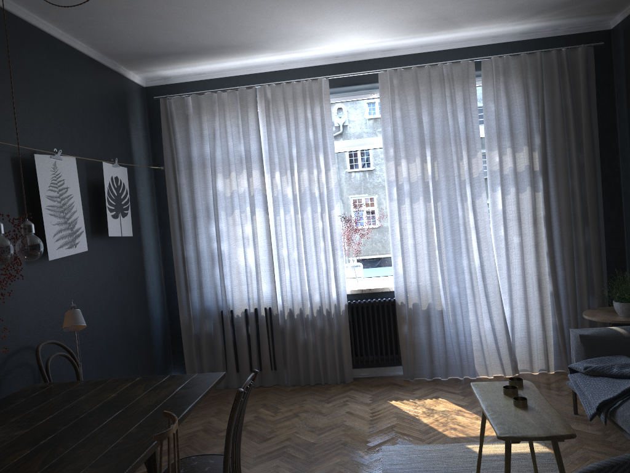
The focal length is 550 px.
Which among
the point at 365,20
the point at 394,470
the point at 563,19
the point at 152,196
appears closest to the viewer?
the point at 394,470

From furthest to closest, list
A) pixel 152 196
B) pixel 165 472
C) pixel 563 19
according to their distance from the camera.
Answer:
pixel 152 196 > pixel 563 19 > pixel 165 472

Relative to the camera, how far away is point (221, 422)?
168 inches

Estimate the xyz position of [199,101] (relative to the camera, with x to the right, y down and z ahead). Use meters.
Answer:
(-1.08, -1.34, 5.08)

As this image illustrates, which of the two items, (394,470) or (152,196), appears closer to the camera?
(394,470)

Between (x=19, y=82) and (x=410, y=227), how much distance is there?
3.20 meters

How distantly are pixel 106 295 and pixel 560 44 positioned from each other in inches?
174

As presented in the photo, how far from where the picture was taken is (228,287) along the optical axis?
16.9 feet

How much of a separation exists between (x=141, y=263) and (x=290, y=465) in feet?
7.87

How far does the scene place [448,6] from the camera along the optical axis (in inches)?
160

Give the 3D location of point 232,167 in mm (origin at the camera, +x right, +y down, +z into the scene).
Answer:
(-766, -721, 5087)

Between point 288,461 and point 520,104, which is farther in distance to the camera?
point 520,104

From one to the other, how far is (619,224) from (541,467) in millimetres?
2690

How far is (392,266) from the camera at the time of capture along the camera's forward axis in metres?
5.31

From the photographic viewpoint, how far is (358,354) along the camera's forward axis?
16.4ft

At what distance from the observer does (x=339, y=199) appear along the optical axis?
533 centimetres

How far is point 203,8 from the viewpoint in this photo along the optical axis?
369 cm

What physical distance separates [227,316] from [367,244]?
1.51 meters

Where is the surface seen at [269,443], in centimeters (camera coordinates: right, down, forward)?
(-31, 137, 377)

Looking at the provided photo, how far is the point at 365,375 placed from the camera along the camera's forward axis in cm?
515

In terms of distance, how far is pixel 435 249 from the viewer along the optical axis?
15.8ft

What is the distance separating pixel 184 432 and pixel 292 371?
1.26m

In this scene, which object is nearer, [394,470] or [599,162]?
[394,470]
